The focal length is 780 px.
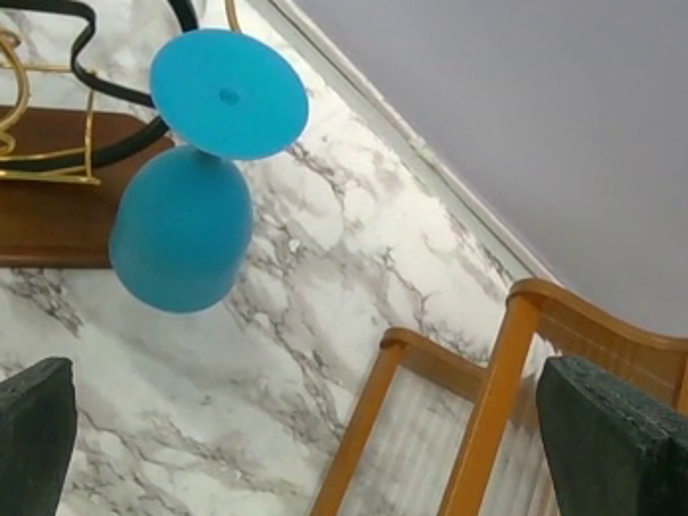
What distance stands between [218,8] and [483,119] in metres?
0.272

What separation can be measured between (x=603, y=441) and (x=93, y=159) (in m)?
0.516

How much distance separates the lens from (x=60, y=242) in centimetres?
57.0

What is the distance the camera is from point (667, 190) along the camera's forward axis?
1.958 ft

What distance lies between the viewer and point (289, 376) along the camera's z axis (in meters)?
0.592

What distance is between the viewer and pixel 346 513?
557 mm

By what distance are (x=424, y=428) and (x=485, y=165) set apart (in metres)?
0.251

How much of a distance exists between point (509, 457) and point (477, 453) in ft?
0.641

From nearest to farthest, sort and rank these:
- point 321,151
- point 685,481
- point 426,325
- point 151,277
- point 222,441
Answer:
point 685,481, point 151,277, point 222,441, point 426,325, point 321,151

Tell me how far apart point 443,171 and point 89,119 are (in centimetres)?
32.4

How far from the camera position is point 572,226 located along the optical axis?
68.1 centimetres

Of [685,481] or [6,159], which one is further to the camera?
[6,159]

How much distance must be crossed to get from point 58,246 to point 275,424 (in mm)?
206

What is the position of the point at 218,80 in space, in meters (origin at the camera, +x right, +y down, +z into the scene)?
(-0.059, -0.083, 0.367)

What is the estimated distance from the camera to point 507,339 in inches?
18.72

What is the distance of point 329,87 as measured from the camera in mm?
738

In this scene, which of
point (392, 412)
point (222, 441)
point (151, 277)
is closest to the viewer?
point (151, 277)

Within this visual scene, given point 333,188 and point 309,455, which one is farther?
point 333,188

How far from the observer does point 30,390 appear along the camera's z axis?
125 mm

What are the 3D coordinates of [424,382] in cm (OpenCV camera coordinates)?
(6.4, 10.0, 62.3)

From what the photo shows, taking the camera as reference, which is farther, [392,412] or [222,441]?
[392,412]

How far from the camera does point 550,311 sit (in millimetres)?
491

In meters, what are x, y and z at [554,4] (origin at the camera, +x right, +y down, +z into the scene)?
(0.156, -0.188, 0.581)
